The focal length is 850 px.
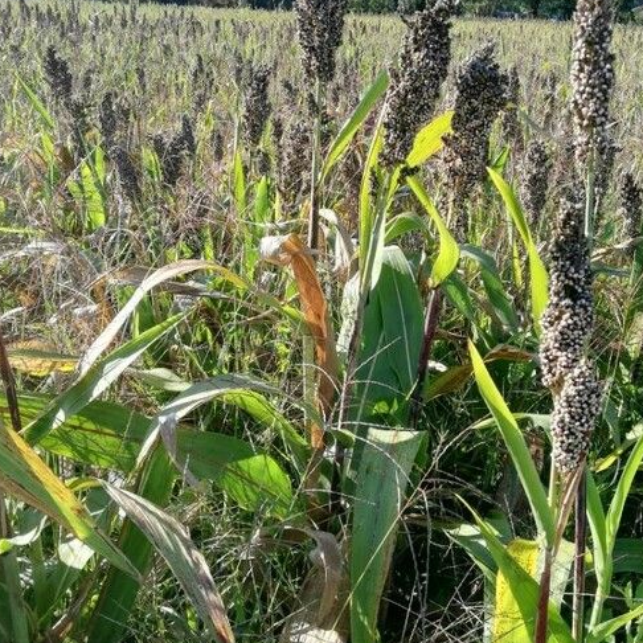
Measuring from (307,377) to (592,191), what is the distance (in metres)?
0.91

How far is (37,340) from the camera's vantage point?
2.19 m

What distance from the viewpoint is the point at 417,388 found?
1926mm

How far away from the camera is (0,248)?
272 cm

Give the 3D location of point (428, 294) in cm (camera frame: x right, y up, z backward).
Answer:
(29, 7, -230)

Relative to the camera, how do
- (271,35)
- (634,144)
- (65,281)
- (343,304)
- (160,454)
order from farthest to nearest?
(271,35) → (634,144) → (65,281) → (343,304) → (160,454)

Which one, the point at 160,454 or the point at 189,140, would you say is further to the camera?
the point at 189,140

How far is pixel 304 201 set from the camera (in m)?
2.76

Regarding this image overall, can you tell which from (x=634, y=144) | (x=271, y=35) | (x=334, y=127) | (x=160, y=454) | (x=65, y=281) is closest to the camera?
(x=160, y=454)

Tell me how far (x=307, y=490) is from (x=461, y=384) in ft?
1.82

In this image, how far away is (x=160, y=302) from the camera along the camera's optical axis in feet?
8.13

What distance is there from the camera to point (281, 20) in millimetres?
13542

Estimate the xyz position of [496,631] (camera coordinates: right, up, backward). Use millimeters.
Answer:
(274, -485, -1306)

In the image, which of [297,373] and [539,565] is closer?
[539,565]

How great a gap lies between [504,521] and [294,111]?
9.68 ft

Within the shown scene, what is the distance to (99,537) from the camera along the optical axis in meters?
1.24

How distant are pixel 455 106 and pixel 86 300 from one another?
119cm

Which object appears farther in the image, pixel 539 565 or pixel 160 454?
pixel 160 454

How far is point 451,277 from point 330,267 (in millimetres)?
437

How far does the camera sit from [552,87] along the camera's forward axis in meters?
4.79

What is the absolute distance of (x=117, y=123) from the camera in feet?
12.8

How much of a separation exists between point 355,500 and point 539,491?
49cm

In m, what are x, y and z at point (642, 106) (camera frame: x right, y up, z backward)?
(2.24, 1.50, -5.87)
